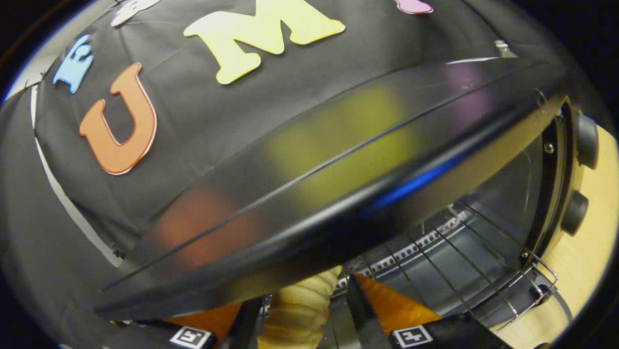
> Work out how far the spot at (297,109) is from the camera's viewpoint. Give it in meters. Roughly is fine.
0.44 m
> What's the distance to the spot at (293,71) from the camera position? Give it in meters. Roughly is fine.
0.43 m
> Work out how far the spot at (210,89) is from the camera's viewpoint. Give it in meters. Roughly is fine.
0.43 m
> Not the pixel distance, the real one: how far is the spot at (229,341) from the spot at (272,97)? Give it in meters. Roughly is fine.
0.47 m
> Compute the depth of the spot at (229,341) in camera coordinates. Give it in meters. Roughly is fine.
0.06 m
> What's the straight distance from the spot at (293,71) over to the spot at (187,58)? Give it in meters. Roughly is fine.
0.28 m
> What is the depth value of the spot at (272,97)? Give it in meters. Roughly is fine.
0.44 m
